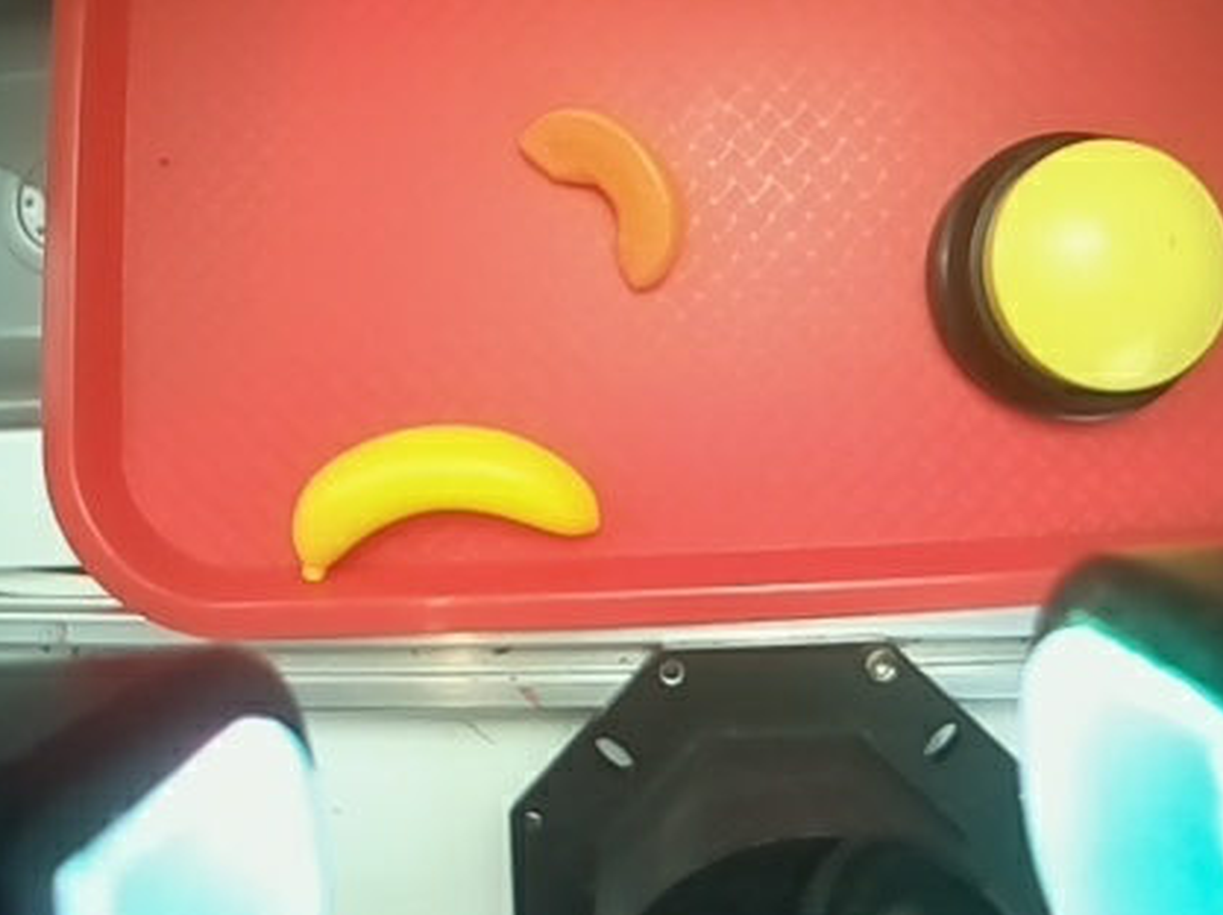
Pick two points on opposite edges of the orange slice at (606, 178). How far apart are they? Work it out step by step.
Actual size ~ 6.0 cm
Edge pixels: (554, 113), (675, 263)
Apparent size = sqrt((675 - 554)**2 + (263 - 113)**2) = 193 px
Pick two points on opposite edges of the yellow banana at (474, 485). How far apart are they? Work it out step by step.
Actual size ~ 8.2 cm
Edge pixels: (294, 517), (574, 468)
Apparent size = sqrt((574 - 294)**2 + (517 - 468)**2) = 284 px
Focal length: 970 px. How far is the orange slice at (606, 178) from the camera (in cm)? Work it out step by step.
Distance from the camera = focal length * actual size / apparent size = 970 * 6.0 / 193 = 30.2 cm
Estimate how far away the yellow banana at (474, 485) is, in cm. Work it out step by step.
Distance from the camera = focal length * actual size / apparent size = 970 * 8.2 / 284 = 28.0 cm
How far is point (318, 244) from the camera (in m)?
0.299
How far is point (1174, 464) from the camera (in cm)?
29.9
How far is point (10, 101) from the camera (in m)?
0.315
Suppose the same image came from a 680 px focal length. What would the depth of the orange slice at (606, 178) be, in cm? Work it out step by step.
Distance from the camera = focal length * actual size / apparent size = 680 * 6.0 / 193 = 21.1 cm
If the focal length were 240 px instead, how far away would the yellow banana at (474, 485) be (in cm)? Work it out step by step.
Distance from the camera = focal length * actual size / apparent size = 240 * 8.2 / 284 = 6.9 cm
